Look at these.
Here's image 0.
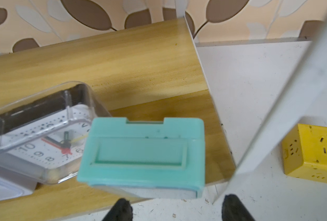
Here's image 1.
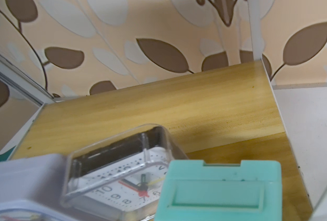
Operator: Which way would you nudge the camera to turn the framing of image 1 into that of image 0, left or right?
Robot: right
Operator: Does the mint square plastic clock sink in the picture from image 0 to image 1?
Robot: yes
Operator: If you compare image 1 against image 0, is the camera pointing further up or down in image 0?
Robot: down
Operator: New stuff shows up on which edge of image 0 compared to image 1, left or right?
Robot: right
